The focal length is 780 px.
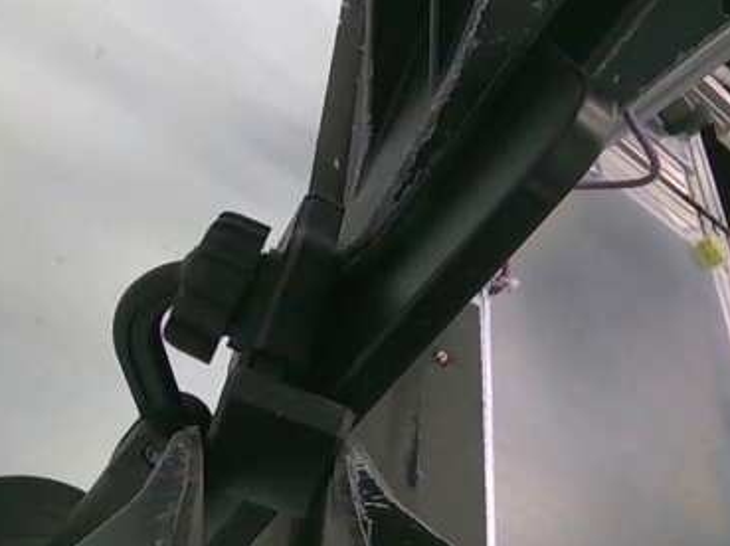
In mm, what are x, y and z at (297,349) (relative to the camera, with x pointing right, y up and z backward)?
(-13, -14, -143)

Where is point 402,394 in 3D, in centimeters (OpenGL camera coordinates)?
(2.3, -7.7, -48.9)

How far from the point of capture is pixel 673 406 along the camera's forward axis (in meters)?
0.73

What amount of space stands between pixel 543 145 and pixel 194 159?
0.39 metres

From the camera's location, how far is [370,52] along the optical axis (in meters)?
0.17

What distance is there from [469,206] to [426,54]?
4.1 centimetres

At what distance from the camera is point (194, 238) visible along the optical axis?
0.46 meters

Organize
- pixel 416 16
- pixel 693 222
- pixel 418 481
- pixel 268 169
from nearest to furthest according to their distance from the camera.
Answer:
1. pixel 416 16
2. pixel 418 481
3. pixel 268 169
4. pixel 693 222

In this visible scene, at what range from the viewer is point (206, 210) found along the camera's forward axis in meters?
0.47

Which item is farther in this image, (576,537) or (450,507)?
(576,537)

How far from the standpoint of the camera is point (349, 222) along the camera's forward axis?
0.16 metres

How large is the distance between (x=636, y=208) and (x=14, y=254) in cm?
73.4

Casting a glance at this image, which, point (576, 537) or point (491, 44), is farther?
point (576, 537)

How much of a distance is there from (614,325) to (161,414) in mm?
626

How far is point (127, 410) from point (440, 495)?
0.662 feet

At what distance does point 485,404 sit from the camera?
54.3 cm

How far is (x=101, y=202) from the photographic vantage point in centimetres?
42.2

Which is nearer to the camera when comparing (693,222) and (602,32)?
(602,32)

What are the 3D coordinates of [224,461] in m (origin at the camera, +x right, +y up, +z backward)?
(-0.026, -0.035, -0.139)

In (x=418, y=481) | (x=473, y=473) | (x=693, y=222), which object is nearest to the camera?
(x=418, y=481)

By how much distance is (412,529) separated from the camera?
0.312 feet

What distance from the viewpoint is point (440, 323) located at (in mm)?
141

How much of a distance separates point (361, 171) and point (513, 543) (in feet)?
1.28
